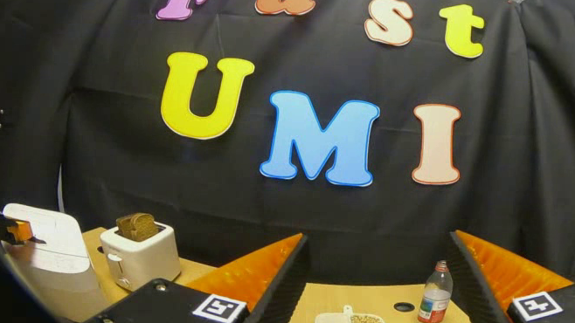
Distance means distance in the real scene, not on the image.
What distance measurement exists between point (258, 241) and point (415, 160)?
60.9cm

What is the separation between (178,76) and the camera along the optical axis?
3.038 ft

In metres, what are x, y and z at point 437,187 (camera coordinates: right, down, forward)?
(0.485, 0.111, 0.839)

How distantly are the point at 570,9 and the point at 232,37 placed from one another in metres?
1.267

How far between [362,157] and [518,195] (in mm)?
556

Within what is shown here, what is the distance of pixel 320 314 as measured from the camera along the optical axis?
58.5cm

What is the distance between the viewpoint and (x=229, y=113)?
92.5cm

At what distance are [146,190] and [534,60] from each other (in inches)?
62.39

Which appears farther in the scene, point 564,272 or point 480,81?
point 480,81

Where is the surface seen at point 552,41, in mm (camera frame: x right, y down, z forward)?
(916, -467, 576)

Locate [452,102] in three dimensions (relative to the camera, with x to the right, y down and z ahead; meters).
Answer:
(0.563, -0.224, 0.834)

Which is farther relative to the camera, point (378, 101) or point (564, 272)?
point (378, 101)

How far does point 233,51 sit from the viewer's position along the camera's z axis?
3.035ft

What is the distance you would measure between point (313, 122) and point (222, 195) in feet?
1.347

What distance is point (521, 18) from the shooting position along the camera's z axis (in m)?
0.752

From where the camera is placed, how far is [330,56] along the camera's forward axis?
2.940ft

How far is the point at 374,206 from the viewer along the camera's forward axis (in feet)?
2.854

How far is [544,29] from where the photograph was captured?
24.08 inches

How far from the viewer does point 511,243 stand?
2.208ft

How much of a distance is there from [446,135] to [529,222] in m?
0.450

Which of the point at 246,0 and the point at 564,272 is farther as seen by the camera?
the point at 246,0
